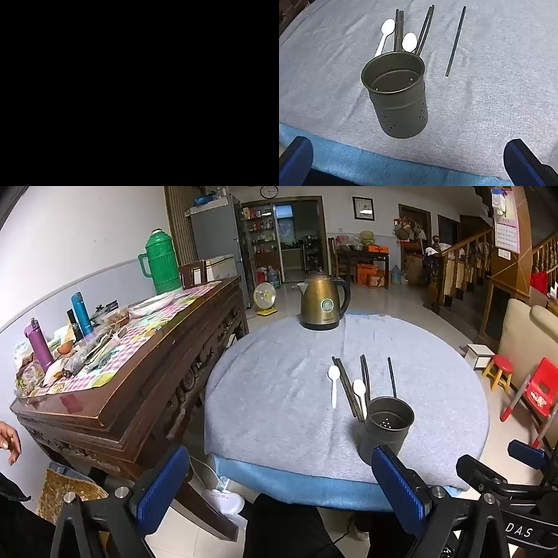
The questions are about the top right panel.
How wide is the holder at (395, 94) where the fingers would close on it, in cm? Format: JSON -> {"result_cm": 7.0}
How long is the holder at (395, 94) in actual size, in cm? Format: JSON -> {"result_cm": 12.3}
